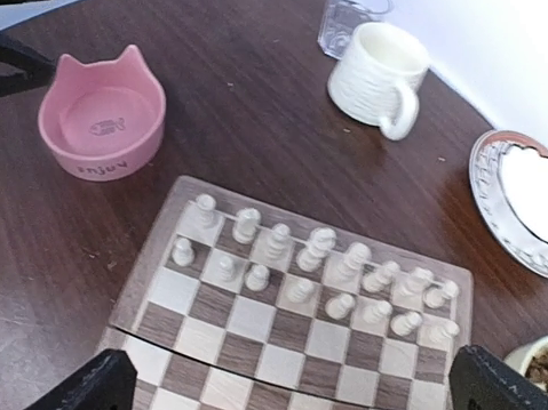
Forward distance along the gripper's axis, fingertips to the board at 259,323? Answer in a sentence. The remaining forward travel before the fingers are even with the board at 259,323 is 5.6 inches.
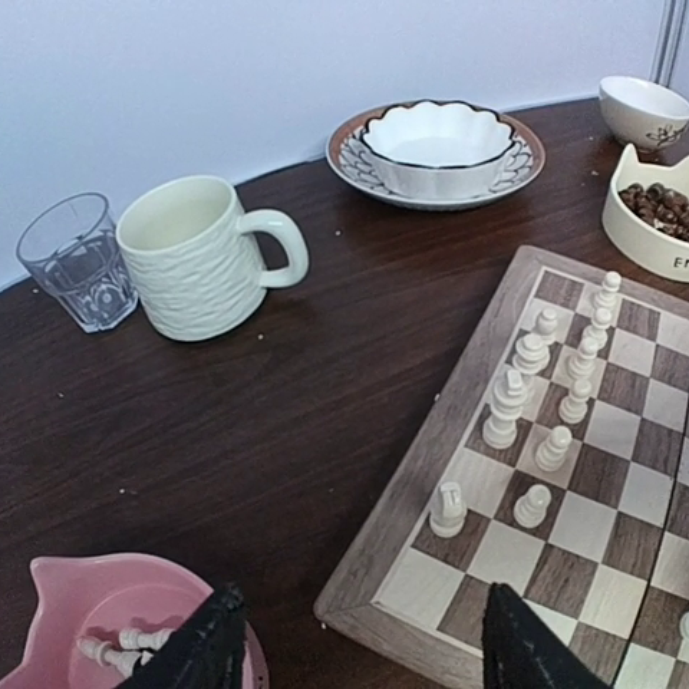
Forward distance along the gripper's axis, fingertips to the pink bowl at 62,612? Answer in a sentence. The remaining forward travel before the fingers are even with the pink bowl at 62,612 is 2.4 inches.
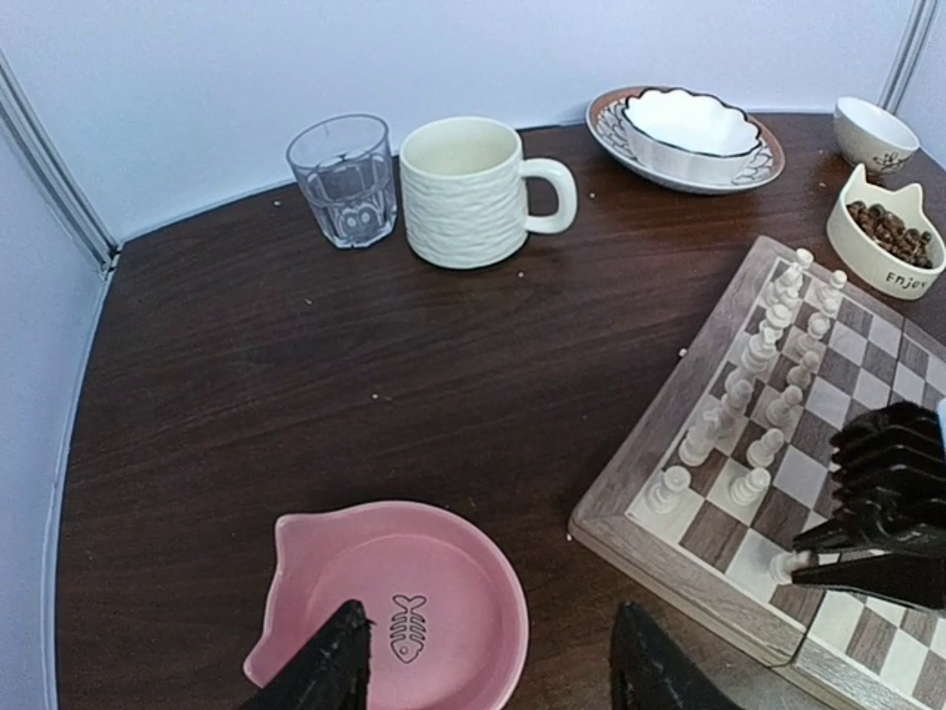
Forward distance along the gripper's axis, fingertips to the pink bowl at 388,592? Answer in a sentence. The remaining forward travel before the fingers are even with the pink bowl at 388,592 is 4.3 inches.
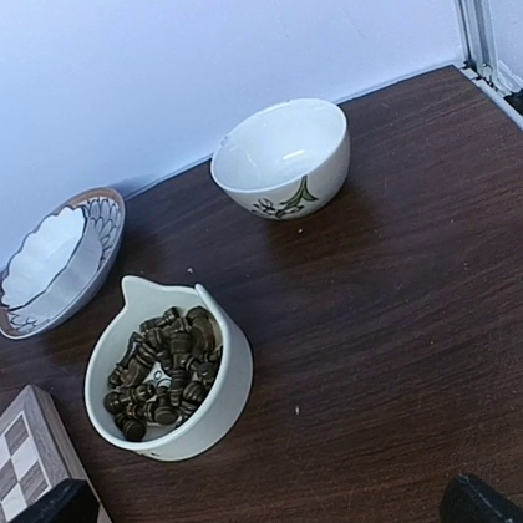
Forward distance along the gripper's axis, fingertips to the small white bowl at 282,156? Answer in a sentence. The remaining forward travel before the fingers are even with the small white bowl at 282,156 is 12.6 inches.
